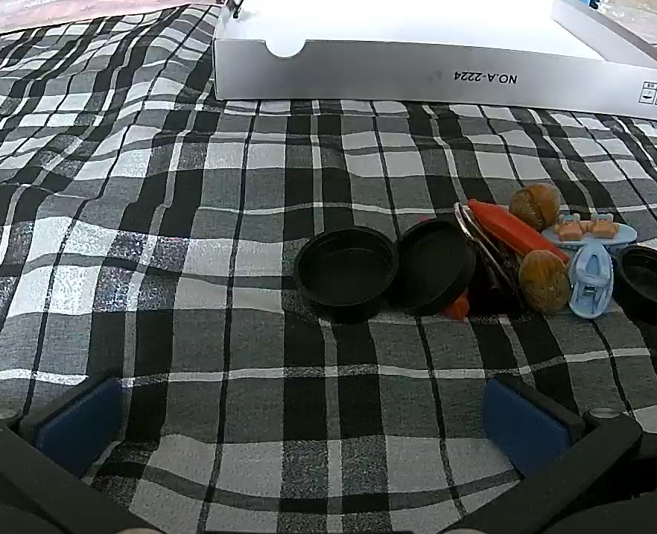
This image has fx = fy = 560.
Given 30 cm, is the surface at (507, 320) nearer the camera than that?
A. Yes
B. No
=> A
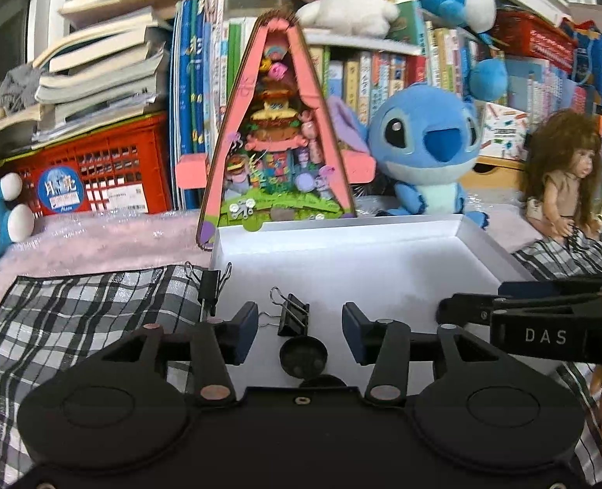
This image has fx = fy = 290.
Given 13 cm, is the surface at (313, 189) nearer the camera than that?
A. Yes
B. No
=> B
